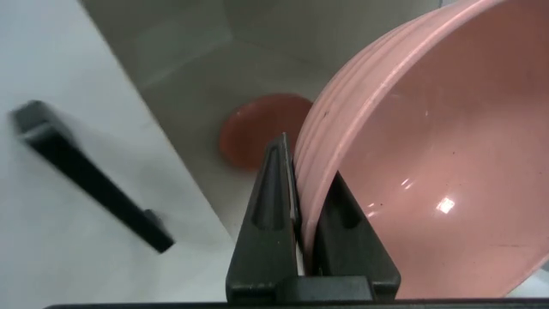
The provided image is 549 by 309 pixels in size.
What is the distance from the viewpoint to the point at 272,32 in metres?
0.654

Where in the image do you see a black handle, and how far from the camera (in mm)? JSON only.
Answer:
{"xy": [86, 175], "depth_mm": 128}

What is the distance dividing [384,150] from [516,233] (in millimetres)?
76

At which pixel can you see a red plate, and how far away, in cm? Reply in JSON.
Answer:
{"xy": [256, 129], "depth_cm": 48.5}

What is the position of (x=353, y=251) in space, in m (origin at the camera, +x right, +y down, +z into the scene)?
(0.020, 0.022, 0.071)

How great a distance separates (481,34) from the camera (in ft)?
0.364

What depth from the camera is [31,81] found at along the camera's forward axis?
11.5cm

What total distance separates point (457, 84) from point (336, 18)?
0.425 m

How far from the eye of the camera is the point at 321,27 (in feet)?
1.766

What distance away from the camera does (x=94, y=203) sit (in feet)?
0.534

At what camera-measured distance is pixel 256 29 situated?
0.695 meters

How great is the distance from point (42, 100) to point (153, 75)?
58.1 cm

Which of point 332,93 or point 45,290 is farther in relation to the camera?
point 45,290

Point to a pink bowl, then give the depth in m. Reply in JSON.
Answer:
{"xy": [412, 172], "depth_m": 0.162}

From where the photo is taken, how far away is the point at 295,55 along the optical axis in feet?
2.098

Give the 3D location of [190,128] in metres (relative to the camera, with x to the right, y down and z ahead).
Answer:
(-0.145, -0.059, 0.510)

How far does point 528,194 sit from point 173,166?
202mm

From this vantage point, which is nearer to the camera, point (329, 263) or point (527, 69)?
point (329, 263)

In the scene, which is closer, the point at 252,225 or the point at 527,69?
the point at 252,225

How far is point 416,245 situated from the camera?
0.513 feet
